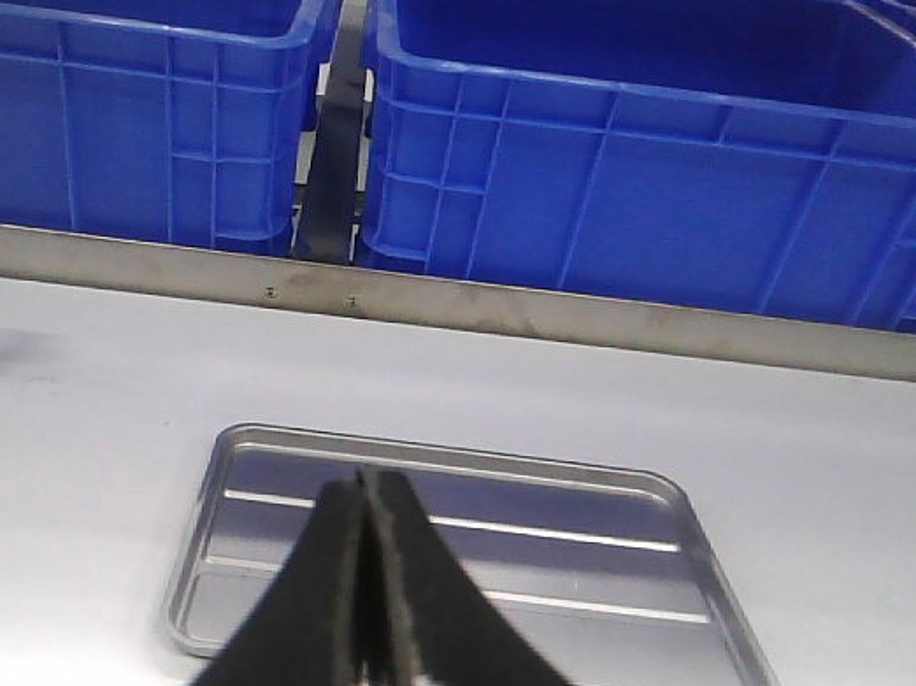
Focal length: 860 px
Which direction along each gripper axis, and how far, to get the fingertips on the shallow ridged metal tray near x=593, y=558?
10.7cm right / 17.6cm down / 23.3cm forward
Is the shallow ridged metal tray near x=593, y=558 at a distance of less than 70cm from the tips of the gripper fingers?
Yes
